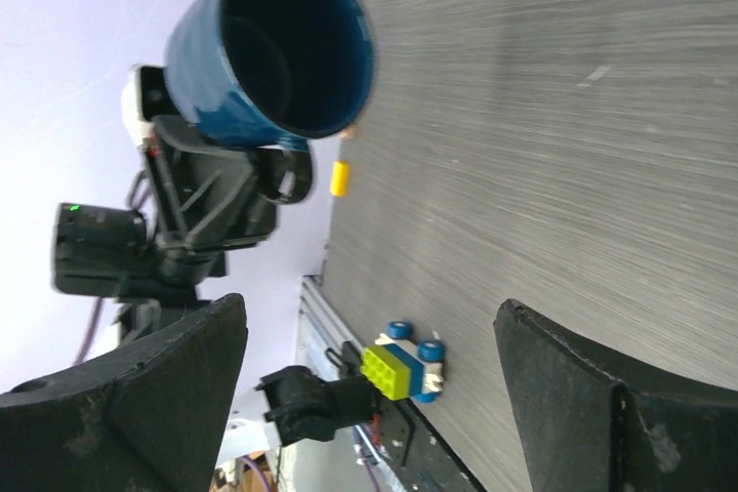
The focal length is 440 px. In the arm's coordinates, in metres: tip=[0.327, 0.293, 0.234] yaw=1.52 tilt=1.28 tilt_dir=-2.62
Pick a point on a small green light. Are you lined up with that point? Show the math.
Small green light: at (72, 208)
Where the gripper would land, going straight down: (700, 293)
Gap right in the image ≈ -0.262 m
Gap up in the image ≈ 0.061 m
Image right, in the arm's axes = (cos(yaw), sin(yaw)) = (cos(1.52), sin(1.52)) = (0.051, 0.999)
Image up, in the arm's axes = (-sin(yaw), cos(yaw)) = (-0.999, 0.051)
Move = gap right * image right + gap up * image up = -0.262 * (0.051, 0.999) + 0.061 * (-0.999, 0.051) = (-0.074, -0.259) m
New position = tip + move = (0.327, 0.293) + (-0.074, -0.259) = (0.253, 0.034) m
Length of the move = sqrt((-0.074)^2 + (-0.259)^2) = 0.269 m
Lined up (within 0.02 m)? 0.269 >= 0.02, so no
